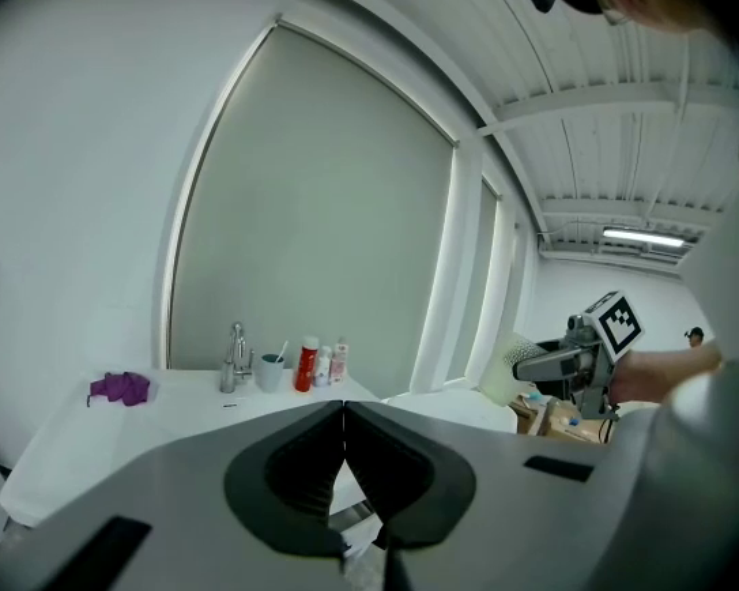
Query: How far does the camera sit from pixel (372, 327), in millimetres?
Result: 1150
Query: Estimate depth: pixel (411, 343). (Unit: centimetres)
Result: 139.1
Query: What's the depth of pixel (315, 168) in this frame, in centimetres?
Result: 81.2
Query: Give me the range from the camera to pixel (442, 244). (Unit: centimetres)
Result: 141.0
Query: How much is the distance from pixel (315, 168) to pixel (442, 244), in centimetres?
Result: 98.5
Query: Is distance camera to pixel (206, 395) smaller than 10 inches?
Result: No.
